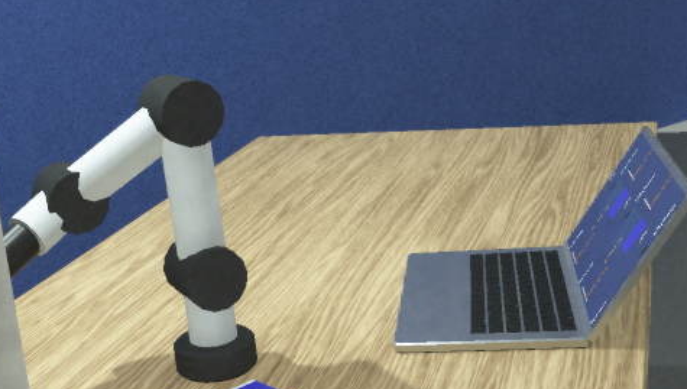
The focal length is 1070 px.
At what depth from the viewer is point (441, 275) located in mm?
1374

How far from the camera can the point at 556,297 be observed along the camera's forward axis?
49.92 inches

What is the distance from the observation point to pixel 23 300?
4.790 ft

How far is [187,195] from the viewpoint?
1.108 m

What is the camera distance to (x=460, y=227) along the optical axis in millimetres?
1599

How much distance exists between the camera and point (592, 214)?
1390mm

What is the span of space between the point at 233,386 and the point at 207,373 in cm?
3.2

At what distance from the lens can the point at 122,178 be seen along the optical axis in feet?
3.703

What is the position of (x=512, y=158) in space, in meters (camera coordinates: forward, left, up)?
(1.970, -0.305, 0.066)

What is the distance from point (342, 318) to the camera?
1.294m

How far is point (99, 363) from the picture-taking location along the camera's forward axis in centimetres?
122.4

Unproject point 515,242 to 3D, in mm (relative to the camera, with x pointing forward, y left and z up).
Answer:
(1512, -237, -66)

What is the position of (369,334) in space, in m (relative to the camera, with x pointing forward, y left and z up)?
(1.240, -0.029, -0.161)
